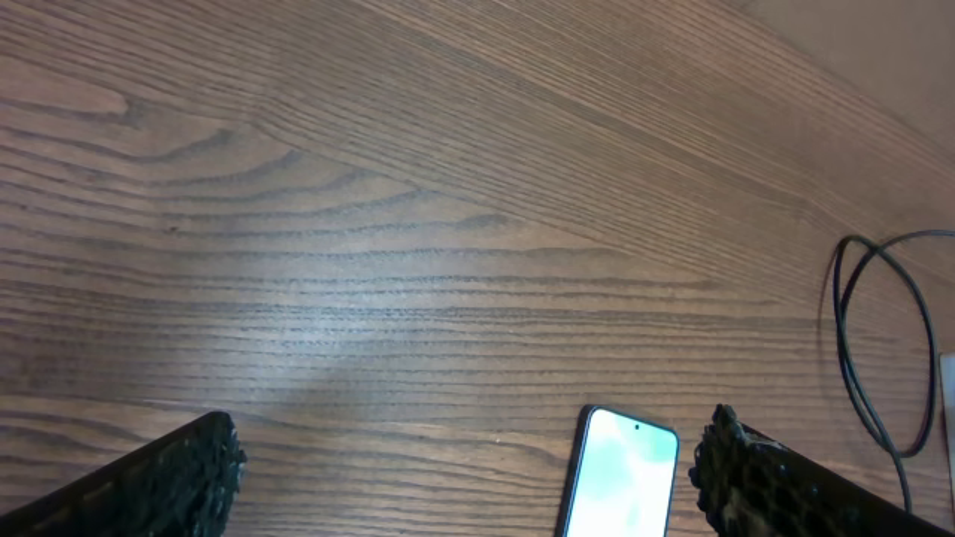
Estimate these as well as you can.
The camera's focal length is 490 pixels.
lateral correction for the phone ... right
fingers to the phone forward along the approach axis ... 4.9 inches
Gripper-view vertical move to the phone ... down
